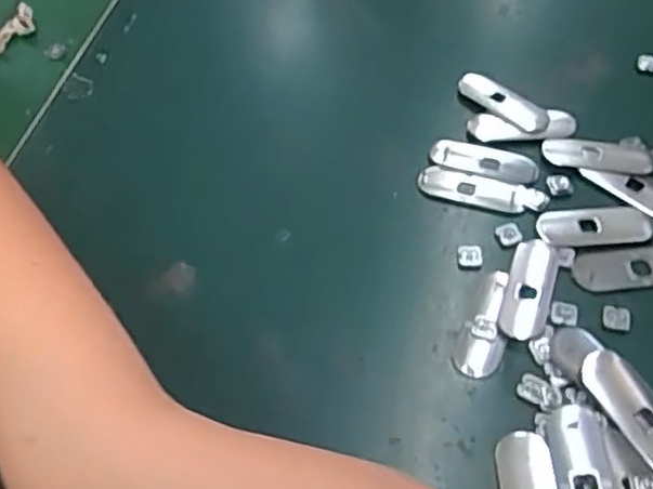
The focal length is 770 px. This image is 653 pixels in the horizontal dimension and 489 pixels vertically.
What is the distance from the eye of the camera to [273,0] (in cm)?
45.0

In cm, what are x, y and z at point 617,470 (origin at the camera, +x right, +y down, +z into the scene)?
(10.1, 7.8, 26.5)

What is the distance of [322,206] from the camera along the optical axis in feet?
1.147

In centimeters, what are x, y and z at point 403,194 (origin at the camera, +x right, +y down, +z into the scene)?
(3.5, -2.3, 35.2)

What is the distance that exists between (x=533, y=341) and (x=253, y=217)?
0.133 meters

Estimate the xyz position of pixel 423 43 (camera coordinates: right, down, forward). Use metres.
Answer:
(0.053, -0.110, 0.419)

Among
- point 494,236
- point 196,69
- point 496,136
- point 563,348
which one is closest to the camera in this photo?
point 563,348

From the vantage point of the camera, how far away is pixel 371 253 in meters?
0.333

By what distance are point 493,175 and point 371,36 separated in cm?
12.6

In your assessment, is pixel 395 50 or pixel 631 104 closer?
pixel 631 104

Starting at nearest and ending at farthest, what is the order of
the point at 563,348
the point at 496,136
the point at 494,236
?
the point at 563,348
the point at 494,236
the point at 496,136

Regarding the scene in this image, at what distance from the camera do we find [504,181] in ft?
1.154

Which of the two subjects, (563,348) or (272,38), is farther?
(272,38)

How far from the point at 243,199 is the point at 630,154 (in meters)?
0.181

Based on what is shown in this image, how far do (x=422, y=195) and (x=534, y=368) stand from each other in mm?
96

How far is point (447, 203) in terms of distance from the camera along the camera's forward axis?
34.7cm

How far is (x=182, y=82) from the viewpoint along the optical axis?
1.335ft

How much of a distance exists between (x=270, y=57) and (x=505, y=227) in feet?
0.559

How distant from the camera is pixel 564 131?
0.367 meters

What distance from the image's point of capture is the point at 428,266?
328 millimetres

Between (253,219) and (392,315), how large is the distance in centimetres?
7.9

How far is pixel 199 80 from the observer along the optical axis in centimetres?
40.9

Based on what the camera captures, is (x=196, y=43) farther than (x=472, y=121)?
Yes
